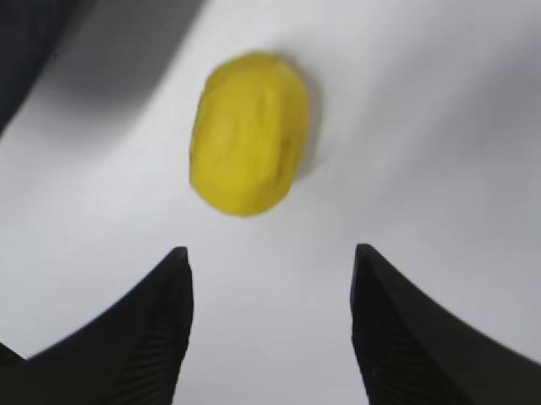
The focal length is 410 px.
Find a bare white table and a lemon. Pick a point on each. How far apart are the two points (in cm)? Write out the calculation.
Bare white table: at (439, 152), depth ≈ 19.1 cm
Lemon: at (249, 133), depth ≈ 16.5 cm
Difference across the image ≈ 8.6 cm
Depth difference = 19.1 − 16.5 = 2.6 cm
Total distance = √(difference across the image² + depth difference²) = √(8.6² + 2.6²) = 9.0 cm
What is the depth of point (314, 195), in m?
0.211
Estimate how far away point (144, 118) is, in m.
0.218
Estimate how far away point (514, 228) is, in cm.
19.5
